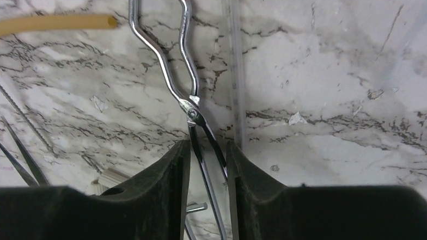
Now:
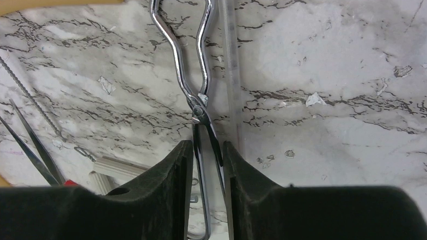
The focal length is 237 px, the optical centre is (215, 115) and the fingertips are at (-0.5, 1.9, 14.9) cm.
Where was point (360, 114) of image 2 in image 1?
[339, 132]
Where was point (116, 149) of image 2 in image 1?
[108, 165]
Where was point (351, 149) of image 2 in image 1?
[331, 164]
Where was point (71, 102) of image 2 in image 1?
[63, 119]
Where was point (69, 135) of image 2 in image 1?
[61, 151]
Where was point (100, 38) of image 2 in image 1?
[93, 60]
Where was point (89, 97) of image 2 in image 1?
[81, 115]
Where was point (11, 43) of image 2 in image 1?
[5, 63]
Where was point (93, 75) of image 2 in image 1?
[86, 94]
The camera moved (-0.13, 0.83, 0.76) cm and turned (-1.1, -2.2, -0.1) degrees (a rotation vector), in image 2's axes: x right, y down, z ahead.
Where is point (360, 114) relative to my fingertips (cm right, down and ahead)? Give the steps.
In image 1: (339, 132)
Lens distortion: small
Without the rotation = (339, 132) rotated by (1.1, 2.2, 0.1) degrees = (351, 128)
Disparity in y = 128 - 114 = 14 px
Pixels from centre = 128 - 115 = 13 px
Depth = (focal length * move down - pixels from centre * move ahead) / disparity = (237 * 0.83 - 13 * 0.76) / 14 = (196.71 - 9.88) / 14 = 186.83 / 14 = 13.3 cm
Right of the camera = (x - centre x) * depth / focal length = (360 - 215) * 13.3 / 237 = 8.1 cm
Down from the camera = (y - centre y) * depth / focal length = (114 - 115) * 13.3 / 237 = -0.1 cm
Offset = (right, down, depth) - fingertips = (8.1, -0.1, 13.3) - (-0.5, 1.9, 14.9) = (8.6, -2.0, -1.6) cm
Between the fingers? no
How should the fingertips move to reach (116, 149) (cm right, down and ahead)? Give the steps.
In image 1: (108, 165)
Lens distortion: small
Without the rotation = (108, 165) rotated by (1.1, 2.2, 0.1) degrees = (119, 159)
Disparity in y = 159 - 149 = 10 px
Pixels from centre = 159 - 115 = 44 px
Depth = (focal length * move down - pixels from centre * move ahead) / disparity = (237 * 0.83 - 44 * 0.76) / 10 = (196.71 - 33.44) / 10 = 163.27 / 10 = 16.3 cm
Right of the camera = (x - centre x) * depth / focal length = (116 - 215) * 16.3 / 237 = -6.8 cm
Down from the camera = (y - centre y) * depth / focal length = (149 - 115) * 16.3 / 237 = 2.3 cm
Offset = (right, down, depth) - fingertips = (-6.8, 2.3, 16.3) - (-0.5, 1.9, 14.9) = (-6.3, 0.4, 1.4) cm
Between the fingers? no
